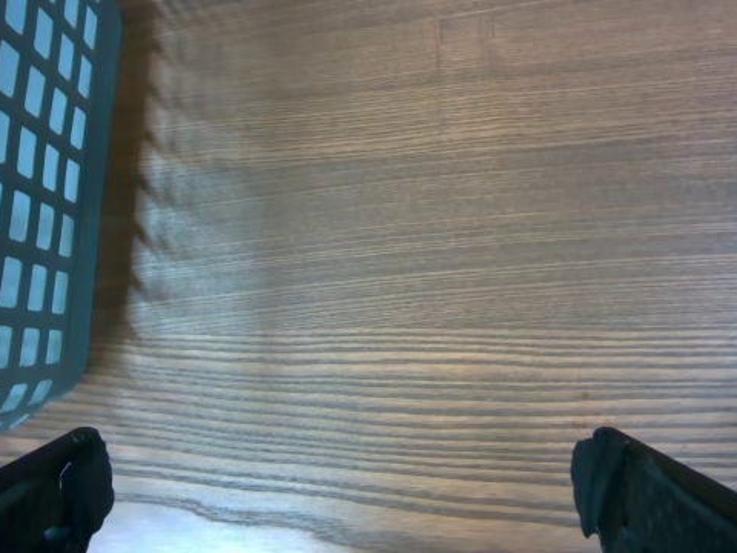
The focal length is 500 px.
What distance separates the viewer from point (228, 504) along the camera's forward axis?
1.064 ft

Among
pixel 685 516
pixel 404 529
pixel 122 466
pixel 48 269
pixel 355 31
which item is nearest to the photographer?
pixel 685 516

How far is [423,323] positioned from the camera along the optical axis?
0.33 m

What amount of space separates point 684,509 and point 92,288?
367mm

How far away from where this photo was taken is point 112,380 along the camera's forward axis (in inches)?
13.55

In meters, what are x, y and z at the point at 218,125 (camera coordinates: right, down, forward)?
(-0.111, -0.112, 0.366)

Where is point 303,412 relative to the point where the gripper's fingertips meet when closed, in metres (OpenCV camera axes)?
(-0.039, 0.056, 0.233)

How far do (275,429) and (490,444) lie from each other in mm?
139

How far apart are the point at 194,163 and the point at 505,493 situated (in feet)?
1.01

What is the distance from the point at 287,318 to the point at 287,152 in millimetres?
119

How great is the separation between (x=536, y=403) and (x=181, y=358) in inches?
9.34

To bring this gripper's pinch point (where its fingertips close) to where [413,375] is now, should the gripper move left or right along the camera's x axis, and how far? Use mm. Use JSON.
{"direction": "right", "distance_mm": 34}

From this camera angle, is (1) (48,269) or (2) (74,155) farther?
(2) (74,155)

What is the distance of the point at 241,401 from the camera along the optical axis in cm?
33.3

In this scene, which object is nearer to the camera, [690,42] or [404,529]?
[404,529]

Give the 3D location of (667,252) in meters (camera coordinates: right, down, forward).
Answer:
(0.189, -0.015, 0.321)

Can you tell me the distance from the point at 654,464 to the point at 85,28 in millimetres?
390

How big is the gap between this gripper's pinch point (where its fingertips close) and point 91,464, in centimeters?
4.6

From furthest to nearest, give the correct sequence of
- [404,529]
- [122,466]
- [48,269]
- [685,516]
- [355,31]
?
[355,31]
[122,466]
[404,529]
[48,269]
[685,516]

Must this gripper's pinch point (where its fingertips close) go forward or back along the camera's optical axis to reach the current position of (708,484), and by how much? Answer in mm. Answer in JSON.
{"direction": "back", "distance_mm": 23}

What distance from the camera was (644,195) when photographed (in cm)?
32.7

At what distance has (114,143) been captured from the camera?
1.220ft

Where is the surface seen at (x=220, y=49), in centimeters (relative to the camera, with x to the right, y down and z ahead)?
(-11.3, -17.3, 37.6)

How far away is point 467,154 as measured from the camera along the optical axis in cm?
34.4

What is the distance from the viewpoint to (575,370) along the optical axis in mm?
315

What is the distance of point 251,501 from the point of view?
32.3 cm

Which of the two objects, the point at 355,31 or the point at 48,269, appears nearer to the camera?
the point at 48,269
